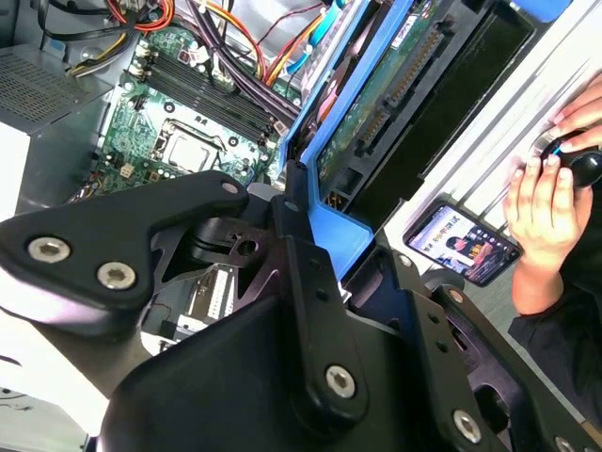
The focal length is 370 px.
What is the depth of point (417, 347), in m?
0.084
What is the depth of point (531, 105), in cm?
41.9
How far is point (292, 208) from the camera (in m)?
0.119
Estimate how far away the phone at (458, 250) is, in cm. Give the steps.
Actual span ≈ 7.9 cm
Opposite edges: (448, 268), (477, 220)
Span in the image = √((477 - 448)² + (268 - 220)²) = 56 px
Depth = focal length · actual span / span in the image = 370 · 7.9 / 56 = 52.2 cm
